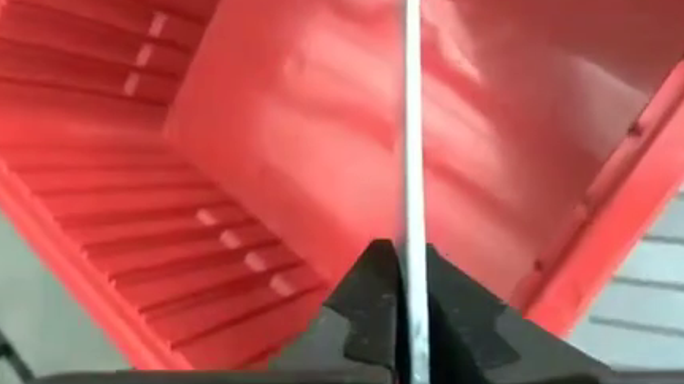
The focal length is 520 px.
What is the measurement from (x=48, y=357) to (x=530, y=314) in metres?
2.042

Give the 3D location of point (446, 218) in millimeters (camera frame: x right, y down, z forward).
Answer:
(85, 21, 419)

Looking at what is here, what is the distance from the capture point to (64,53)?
422 millimetres

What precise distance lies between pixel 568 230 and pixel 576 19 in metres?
0.234

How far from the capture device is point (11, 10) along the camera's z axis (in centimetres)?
37.5

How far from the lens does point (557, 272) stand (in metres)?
0.201

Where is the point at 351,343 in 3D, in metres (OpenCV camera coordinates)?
(0.001, 0.019, 0.065)

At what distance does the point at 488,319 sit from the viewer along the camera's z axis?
7.1 cm

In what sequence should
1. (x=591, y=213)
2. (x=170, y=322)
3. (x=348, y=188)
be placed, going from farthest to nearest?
1. (x=348, y=188)
2. (x=170, y=322)
3. (x=591, y=213)

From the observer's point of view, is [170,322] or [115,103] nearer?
[170,322]

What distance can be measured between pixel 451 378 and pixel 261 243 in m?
0.401

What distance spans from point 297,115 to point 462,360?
0.425 meters

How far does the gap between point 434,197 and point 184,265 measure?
0.658ft

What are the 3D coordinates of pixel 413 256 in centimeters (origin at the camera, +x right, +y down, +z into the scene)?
(1.1, 1.0, 8.2)

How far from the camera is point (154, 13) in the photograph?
18.29 inches

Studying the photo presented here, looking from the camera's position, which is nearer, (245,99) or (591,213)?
(591,213)

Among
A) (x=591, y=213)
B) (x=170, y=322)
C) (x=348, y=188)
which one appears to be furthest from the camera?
(x=348, y=188)

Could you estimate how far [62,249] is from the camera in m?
0.331

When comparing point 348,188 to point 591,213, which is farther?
point 348,188

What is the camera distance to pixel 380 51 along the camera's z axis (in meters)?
0.439

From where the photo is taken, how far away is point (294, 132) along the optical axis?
1.571 ft

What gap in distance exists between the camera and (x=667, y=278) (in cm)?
35.4

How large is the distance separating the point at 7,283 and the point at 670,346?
85.29 inches
